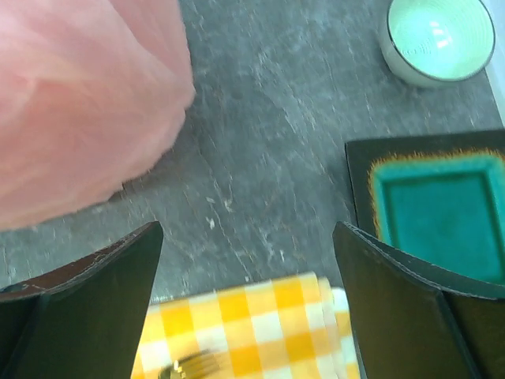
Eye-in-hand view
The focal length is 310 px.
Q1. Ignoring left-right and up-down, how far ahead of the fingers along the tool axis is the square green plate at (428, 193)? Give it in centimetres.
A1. 12.3

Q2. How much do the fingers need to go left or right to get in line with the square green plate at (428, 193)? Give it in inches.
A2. right 7.4

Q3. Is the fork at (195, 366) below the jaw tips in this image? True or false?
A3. true

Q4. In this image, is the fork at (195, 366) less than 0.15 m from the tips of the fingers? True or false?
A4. false

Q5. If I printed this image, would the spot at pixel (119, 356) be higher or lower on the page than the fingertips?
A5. lower

